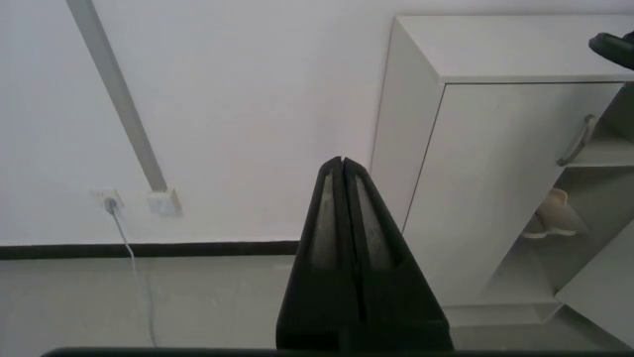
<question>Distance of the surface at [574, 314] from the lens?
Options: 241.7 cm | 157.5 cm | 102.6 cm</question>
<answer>102.6 cm</answer>
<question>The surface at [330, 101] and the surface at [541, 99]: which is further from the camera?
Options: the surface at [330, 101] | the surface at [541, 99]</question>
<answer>the surface at [330, 101]</answer>
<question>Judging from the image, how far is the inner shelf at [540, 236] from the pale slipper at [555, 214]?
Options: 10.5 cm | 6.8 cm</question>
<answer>10.5 cm</answer>
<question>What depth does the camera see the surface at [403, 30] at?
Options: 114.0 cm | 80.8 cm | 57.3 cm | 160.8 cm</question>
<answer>57.3 cm</answer>
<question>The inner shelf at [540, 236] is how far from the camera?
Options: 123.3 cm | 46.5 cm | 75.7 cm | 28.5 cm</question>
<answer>75.7 cm</answer>
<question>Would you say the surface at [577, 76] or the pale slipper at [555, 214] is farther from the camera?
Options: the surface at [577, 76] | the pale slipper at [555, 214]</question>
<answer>the pale slipper at [555, 214]</answer>
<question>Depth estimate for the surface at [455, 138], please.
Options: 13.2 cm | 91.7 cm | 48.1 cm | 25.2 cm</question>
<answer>48.1 cm</answer>
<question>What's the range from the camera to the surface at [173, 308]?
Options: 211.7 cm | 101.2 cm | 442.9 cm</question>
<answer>101.2 cm</answer>
